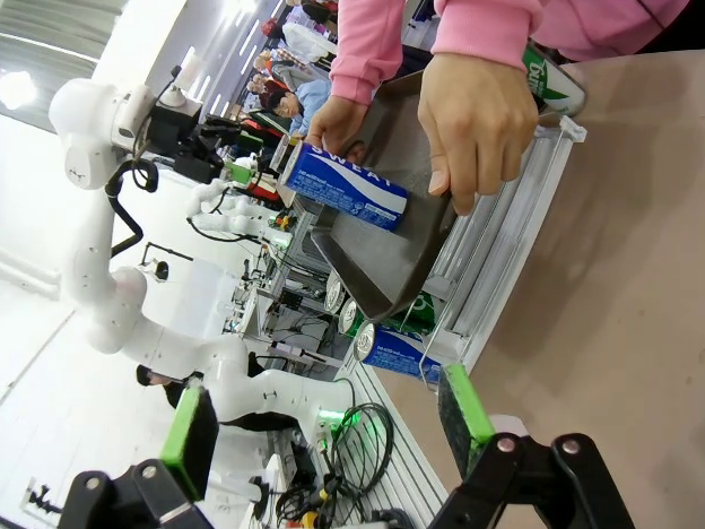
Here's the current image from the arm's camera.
more remote of the spot at pixel (95, 22) and the tray at pixel (389, 257) ... spot at pixel (95, 22)
the spot at pixel (506, 301) observed depth (cm) ... 47.9
distance from the tray at pixel (389, 257) to the spot at pixel (95, 22) (cm) ... 502.3
the spot at pixel (19, 241) compared to the spot at pixel (635, 93), nearer ... spot at pixel (635, 93)
